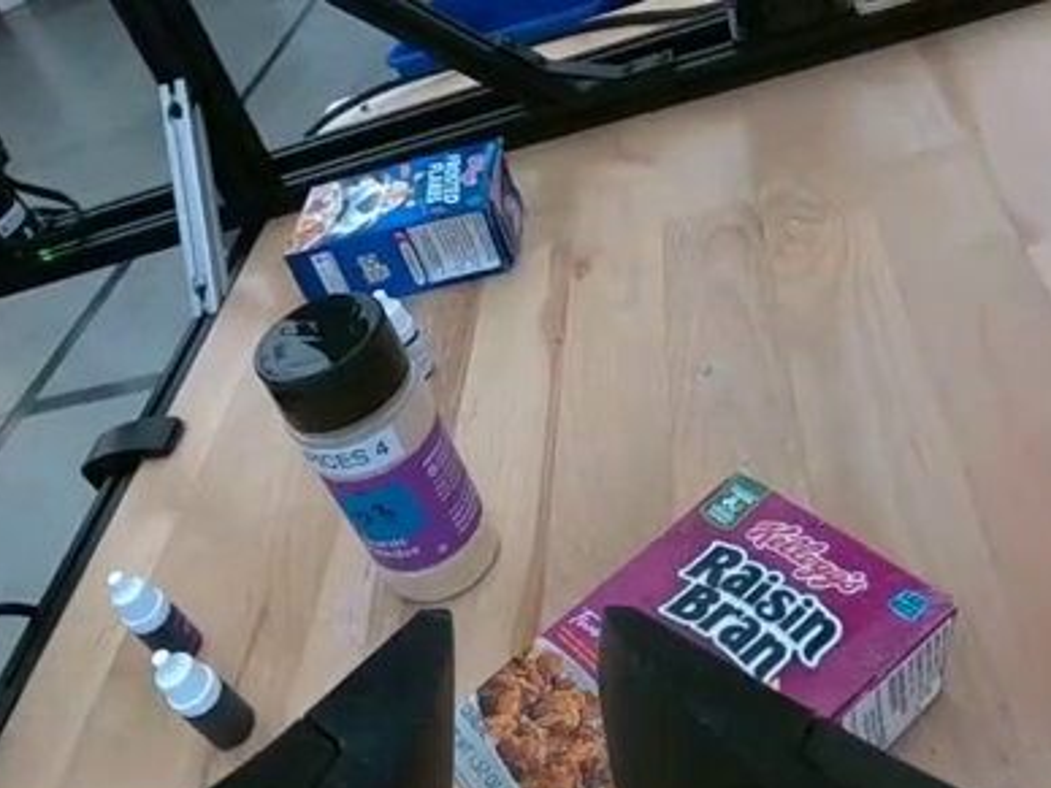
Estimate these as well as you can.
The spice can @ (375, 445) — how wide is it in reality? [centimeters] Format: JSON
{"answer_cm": 4.2}
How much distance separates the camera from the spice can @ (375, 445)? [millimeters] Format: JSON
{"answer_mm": 274}
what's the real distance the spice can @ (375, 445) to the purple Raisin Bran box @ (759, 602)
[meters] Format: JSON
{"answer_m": 0.121}
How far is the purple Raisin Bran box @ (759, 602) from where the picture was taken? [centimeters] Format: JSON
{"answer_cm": 22.8}
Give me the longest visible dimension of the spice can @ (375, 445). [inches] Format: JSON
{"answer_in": 4.5}
